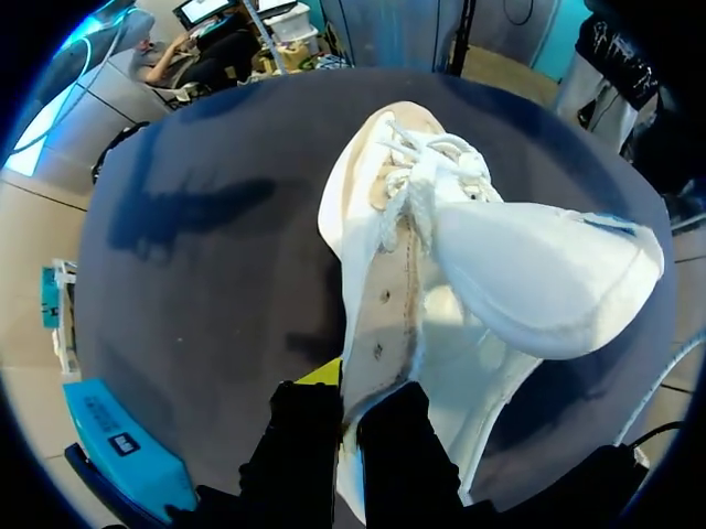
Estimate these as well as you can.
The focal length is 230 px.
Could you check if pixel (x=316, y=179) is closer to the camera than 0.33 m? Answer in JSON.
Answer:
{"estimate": true}
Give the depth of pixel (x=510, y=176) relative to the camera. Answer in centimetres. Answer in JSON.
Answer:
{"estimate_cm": 19.0}
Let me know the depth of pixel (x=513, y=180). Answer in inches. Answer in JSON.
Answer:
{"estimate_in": 7.4}
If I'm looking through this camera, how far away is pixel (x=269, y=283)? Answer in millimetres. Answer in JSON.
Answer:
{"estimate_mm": 214}
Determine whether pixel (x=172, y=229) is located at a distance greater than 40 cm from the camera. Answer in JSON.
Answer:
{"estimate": false}
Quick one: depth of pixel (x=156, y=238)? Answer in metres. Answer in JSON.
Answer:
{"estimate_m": 0.252}
